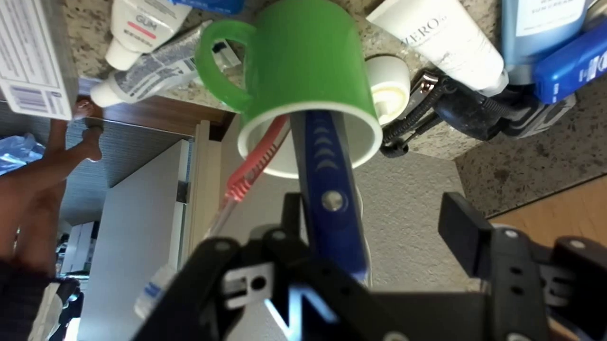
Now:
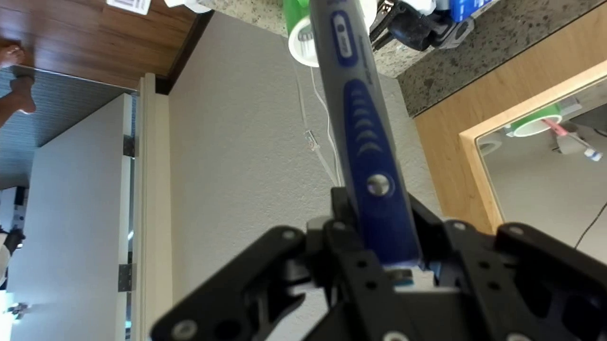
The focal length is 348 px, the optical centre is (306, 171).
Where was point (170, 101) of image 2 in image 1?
[223, 147]
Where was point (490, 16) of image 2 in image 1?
[604, 85]
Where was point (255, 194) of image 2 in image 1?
hidden
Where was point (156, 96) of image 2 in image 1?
[209, 143]
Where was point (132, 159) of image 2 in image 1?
[184, 205]
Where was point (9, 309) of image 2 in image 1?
out of view
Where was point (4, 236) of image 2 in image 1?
[57, 285]
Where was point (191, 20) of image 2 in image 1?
hidden
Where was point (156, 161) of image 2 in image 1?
[206, 208]
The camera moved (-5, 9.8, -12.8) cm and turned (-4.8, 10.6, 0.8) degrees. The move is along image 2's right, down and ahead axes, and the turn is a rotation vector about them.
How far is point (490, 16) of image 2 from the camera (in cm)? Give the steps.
Match in image 1: (604, 85)
Lens distortion: small
Corrected for the turn = (604, 85) rotated by (4.8, -10.6, -0.8) degrees = (511, 63)
Shift in y = 63 - 16 = 47 px
Pixels from centre = 63 - 171 = -108 px
Depth = (focal length * move down - pixels from centre * move ahead) / shift = (348 * 9.8 - (-108) * (-12.8)) / 47 = (3410.4 - 1382.4) / 47 = 2028 / 47 = 43.1 cm
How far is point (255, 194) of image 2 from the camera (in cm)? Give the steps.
Match in image 1: hidden, so can't triangulate
Depth: about 95.5 cm
